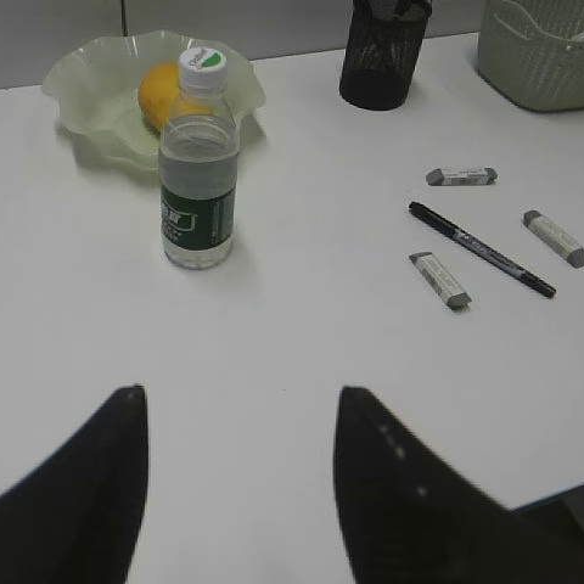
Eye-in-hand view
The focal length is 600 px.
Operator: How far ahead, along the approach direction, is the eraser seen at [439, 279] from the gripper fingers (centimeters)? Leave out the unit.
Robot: 35
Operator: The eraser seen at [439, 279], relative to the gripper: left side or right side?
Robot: right
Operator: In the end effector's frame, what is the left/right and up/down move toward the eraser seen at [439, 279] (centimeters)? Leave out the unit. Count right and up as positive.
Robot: 16, -10
